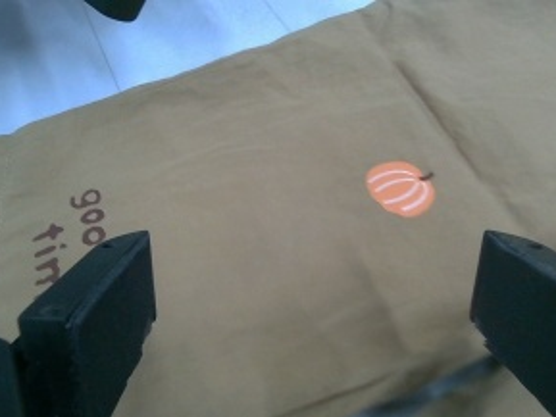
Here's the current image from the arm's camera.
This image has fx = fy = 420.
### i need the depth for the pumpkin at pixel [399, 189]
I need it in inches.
6.6

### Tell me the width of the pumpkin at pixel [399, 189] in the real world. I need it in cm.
2.6

